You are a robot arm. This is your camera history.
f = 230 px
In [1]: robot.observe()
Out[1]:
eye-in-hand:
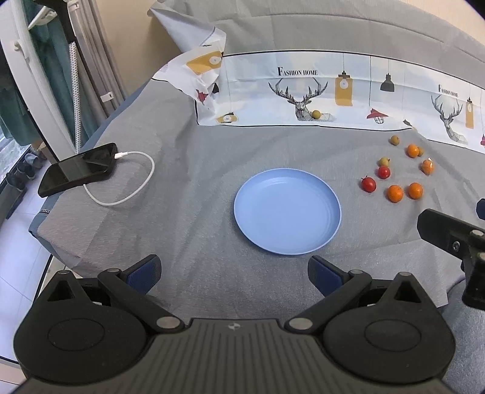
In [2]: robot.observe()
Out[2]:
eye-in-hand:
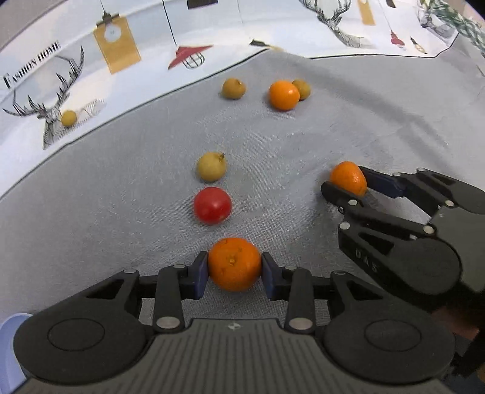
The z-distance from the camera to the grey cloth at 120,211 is 19.1 cm.
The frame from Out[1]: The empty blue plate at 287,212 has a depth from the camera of 41.1 cm.
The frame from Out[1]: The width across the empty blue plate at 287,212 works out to 19.7 cm.
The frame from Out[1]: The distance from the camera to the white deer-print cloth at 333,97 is 63.1 cm.
